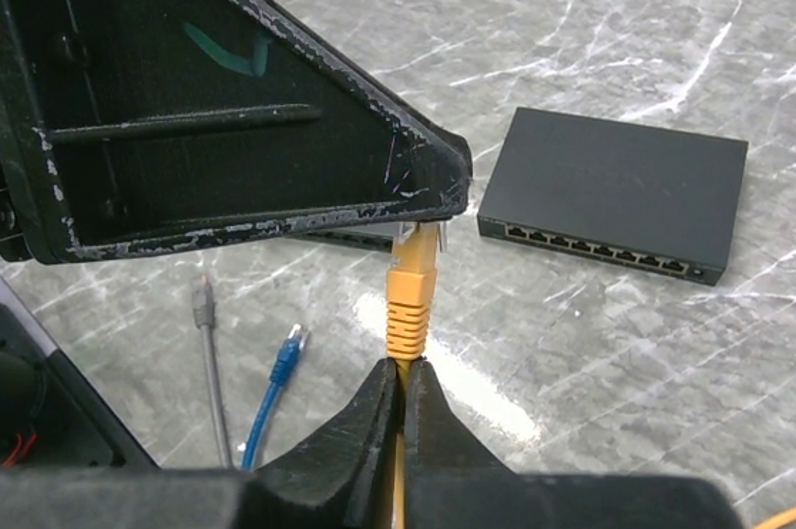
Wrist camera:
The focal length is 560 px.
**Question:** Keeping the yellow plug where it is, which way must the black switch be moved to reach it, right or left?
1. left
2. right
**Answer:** 1

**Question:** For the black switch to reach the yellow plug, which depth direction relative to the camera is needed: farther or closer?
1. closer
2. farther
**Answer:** 1

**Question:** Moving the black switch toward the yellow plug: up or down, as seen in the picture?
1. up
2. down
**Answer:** 2

